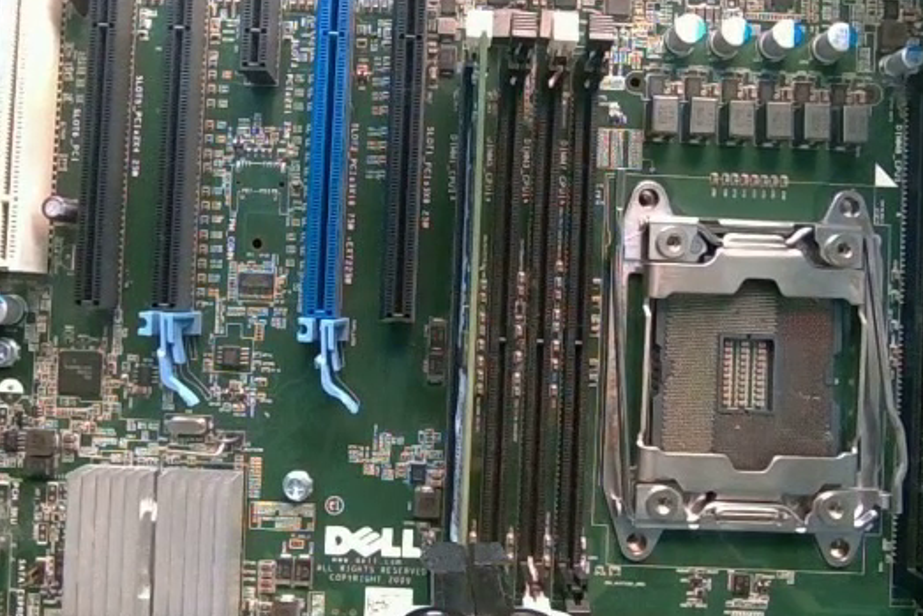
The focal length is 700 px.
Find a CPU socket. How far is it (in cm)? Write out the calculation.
Position in the image: (745, 403)
Edge pixels: (751, 529), (759, 221)
Span in the image = sqrt((759 - 751)^2 + (529 - 221)^2) = 308 px
Actual span ≈ 8.4 cm
Distance = focal length * actual span / span in the image = 700 * 8.4 / 308 = 19.1 cm
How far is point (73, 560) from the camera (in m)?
0.18
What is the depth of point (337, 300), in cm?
18.6
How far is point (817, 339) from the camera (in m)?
0.19
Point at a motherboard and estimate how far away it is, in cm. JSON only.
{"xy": [369, 216], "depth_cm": 19.3}
